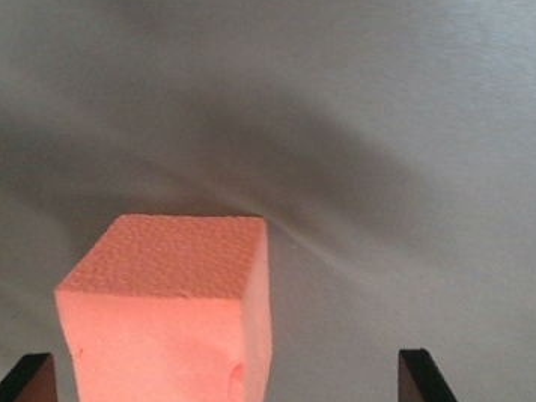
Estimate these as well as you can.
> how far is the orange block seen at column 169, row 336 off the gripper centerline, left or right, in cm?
1.7 cm to the left, more or less.
